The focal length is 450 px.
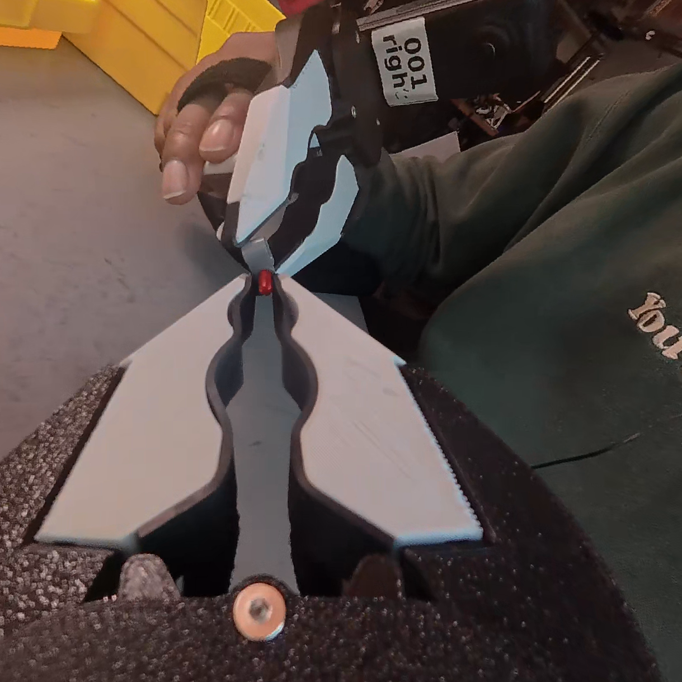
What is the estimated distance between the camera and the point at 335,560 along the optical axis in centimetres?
7.5

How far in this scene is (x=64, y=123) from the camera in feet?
0.897

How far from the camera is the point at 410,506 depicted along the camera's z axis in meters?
0.072

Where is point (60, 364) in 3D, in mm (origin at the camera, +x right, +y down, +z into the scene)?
(-119, 10, 174)

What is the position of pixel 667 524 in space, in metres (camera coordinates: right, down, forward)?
(0.130, 0.074, 0.213)

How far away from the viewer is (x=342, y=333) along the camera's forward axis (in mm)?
108

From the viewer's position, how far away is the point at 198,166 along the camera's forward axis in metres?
0.174

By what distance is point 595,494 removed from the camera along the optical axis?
23.2cm

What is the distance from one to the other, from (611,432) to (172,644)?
0.793 ft

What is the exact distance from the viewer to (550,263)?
313 millimetres

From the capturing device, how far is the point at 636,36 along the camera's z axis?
17.028 feet

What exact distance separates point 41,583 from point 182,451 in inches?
1.04

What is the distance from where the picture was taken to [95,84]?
334 millimetres

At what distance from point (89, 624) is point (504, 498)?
0.060m

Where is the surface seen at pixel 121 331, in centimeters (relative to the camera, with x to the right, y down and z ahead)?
(-10.9, -0.5, 20.5)
